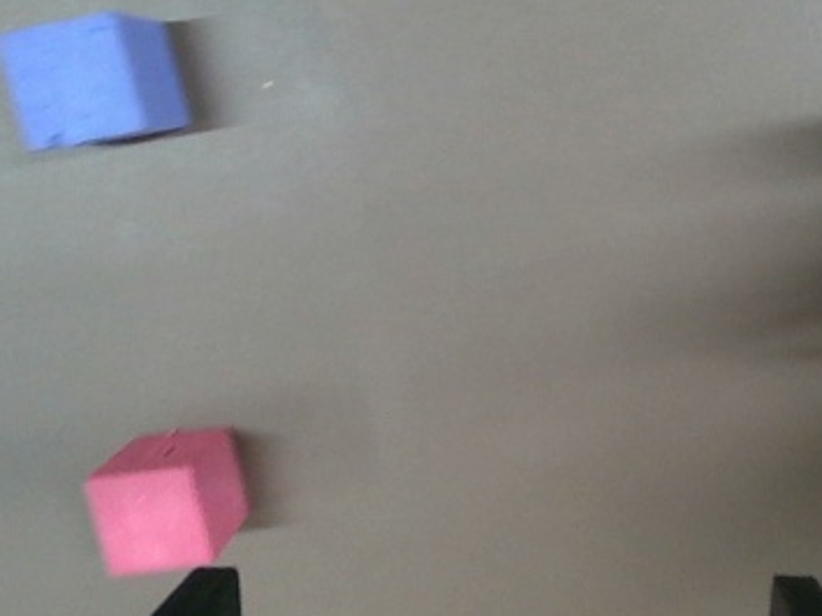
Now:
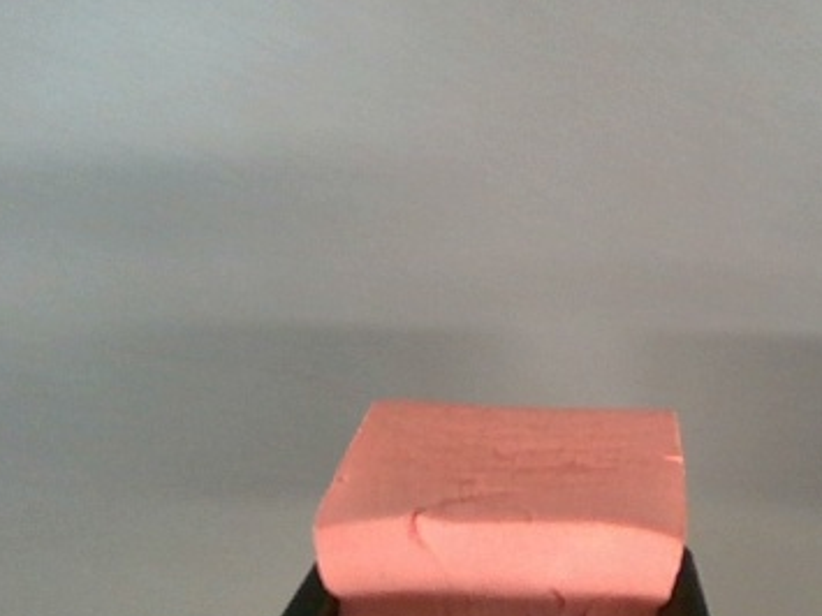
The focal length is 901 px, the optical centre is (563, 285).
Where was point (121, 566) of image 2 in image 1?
[554, 387]
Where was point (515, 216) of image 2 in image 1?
[797, 94]
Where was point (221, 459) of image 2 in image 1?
[618, 296]
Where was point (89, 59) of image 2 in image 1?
[502, 43]
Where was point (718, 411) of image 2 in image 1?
out of view
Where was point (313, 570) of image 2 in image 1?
on the gripper
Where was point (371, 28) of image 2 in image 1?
out of view
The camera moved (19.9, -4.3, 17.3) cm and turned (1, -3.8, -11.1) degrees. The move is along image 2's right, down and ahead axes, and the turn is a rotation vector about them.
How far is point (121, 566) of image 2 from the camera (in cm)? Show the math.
Same point in image 1: (554, 387)
Lens distortion: small
With the camera's turn undone = (554, 387) rotated by (-1, 3.8, 11.1) degrees = (592, 405)
Disparity in x = 592 - 121 = 471 px
Pixels from centre = 592 - 563 = 29 px
Depth = (focal length * move right - pixels from centre * move ahead) / disparity = (901 * 19.9 - 29 * 17.3) / 471 = (17929.9 - 501.7) / 471 = 17428.2 / 471 = 37.0 cm
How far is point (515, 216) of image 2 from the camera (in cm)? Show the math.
Same point in image 1: (797, 94)
Lens distortion: small
With the camera's turn undone = (797, 94) rotated by (-1, 3.8, 11.1) degrees = (893, 162)
Disparity in x = 893 - 515 = 378 px
Pixels from centre = 893 - 563 = 330 px
Depth = (focal length * move right - pixels from centre * move ahead) / disparity = (901 * 19.9 - 330 * 17.3) / 378 = (17929.9 - 5709) / 378 = 12220.9 / 378 = 32.3 cm
